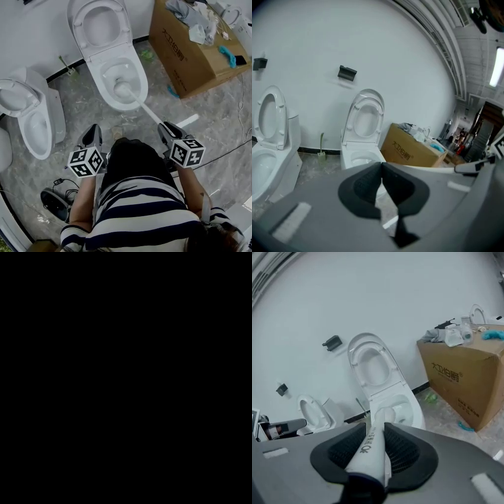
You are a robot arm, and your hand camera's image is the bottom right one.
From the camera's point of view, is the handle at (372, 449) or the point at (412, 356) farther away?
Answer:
The point at (412, 356)
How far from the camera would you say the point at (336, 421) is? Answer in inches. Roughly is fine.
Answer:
35 in
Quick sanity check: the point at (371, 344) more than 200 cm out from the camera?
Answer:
No
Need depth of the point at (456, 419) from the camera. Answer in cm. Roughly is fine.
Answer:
65 cm
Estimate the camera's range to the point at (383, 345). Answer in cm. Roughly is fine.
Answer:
70 cm
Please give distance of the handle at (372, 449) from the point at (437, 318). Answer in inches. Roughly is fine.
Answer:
50 in
